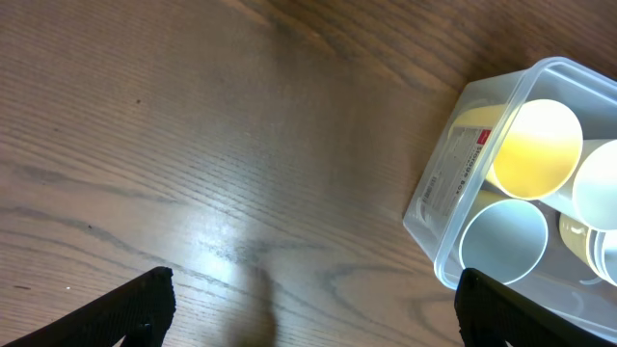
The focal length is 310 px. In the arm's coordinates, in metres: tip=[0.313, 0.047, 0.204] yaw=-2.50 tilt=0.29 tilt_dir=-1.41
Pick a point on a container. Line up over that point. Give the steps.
Container: at (562, 284)
Going straight down, the gripper lands at: (279, 165)
Gap right in the image ≈ 0.343 m
Gap up in the image ≈ -0.151 m
Image right, in the arm's axes = (cos(yaw), sin(yaw)) = (cos(-2.50), sin(-2.50)) = (-0.801, -0.598)
Image up, in the arm's axes = (-sin(yaw), cos(yaw)) = (0.598, -0.801)
Move = gap right × image right + gap up × image up = 0.343 × (-0.801, -0.598) + (-0.151) × (0.598, -0.801) = (-0.365, -0.084) m
New position = tip + move = (0.313, 0.047) + (-0.365, -0.084) = (-0.052, -0.037) m
Distance to move = √((-0.365)² + (-0.084)²) = 0.375 m
Lined up before the move (within 0.02 m)? 0.375 ≥ 0.02, so no
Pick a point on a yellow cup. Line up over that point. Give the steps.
Yellow cup: at (536, 159)
Going straight down, the gripper lands at: (279, 165)
Gap right in the image ≈ 0.208 m
Gap up in the image ≈ 0.016 m
Image right, in the arm's axes = (cos(yaw), sin(yaw)) = (cos(-2.50), sin(-2.50)) = (-0.801, -0.598)
Image up, in the arm's axes = (-sin(yaw), cos(yaw)) = (0.598, -0.801)
Move = gap right × image right + gap up × image up = 0.208 × (-0.801, -0.598) + 0.016 × (0.598, -0.801) = (-0.157, -0.137) m
New position = tip + move = (0.313, 0.047) + (-0.157, -0.137) = (0.156, -0.090) m
Distance to move = √((-0.157)² + (-0.137)²) = 0.208 m
Lined up before the move (within 0.02 m)? 0.208 ≥ 0.02, so no
